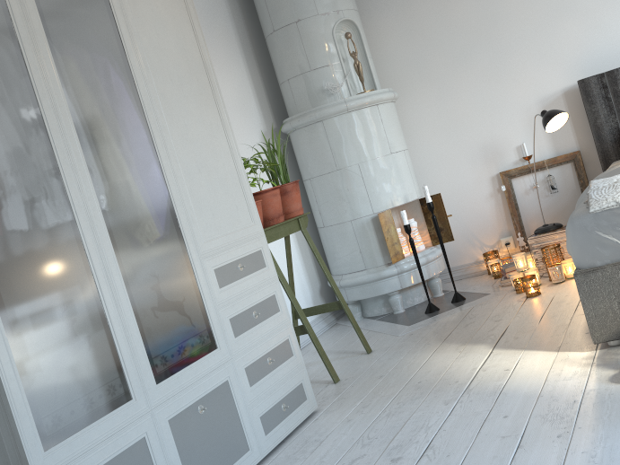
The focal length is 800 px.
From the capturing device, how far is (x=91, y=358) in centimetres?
321

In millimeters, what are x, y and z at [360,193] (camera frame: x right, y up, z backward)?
(303, 235, -4778)

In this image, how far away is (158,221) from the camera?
354cm

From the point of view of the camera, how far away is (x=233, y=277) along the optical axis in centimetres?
304

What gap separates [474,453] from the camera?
93.7 inches

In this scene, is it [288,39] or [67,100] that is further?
[288,39]

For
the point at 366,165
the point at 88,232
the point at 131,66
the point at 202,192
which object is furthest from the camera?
the point at 366,165

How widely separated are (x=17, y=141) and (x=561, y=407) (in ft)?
8.05

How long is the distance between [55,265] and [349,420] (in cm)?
140

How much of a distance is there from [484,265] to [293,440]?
2607mm

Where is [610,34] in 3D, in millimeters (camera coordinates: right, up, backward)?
(1828, 1204, -4699)

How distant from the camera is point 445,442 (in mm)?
2544

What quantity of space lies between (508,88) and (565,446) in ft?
10.6

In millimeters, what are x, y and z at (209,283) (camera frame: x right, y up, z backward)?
(-358, -181, -2890)

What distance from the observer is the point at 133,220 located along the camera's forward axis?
349 centimetres

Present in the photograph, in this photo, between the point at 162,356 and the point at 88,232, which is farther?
the point at 162,356

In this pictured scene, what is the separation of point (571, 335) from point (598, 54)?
224cm

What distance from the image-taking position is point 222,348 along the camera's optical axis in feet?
9.42

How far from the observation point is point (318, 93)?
4810 mm

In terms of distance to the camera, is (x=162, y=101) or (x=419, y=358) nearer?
(x=162, y=101)

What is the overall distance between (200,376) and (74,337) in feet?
2.97

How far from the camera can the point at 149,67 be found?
113 inches

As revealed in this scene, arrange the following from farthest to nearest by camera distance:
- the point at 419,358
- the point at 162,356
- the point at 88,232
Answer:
1. the point at 419,358
2. the point at 162,356
3. the point at 88,232
